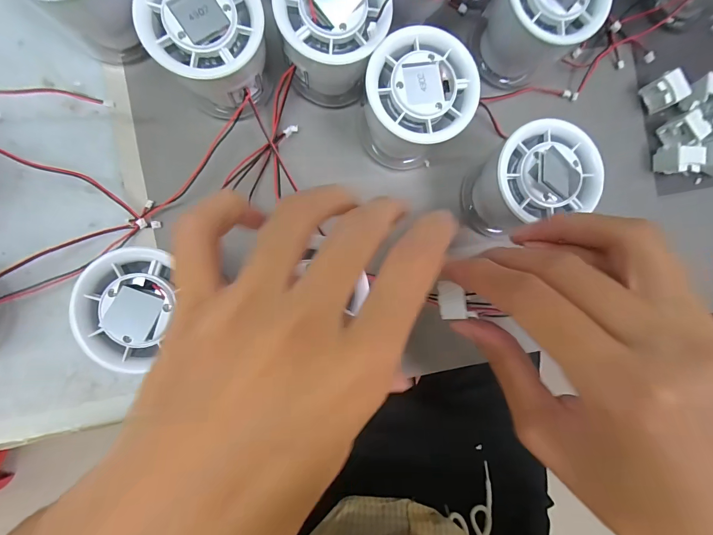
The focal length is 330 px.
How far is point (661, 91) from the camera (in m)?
0.222
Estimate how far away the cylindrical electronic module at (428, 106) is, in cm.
19.2
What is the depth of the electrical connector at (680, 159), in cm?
23.0
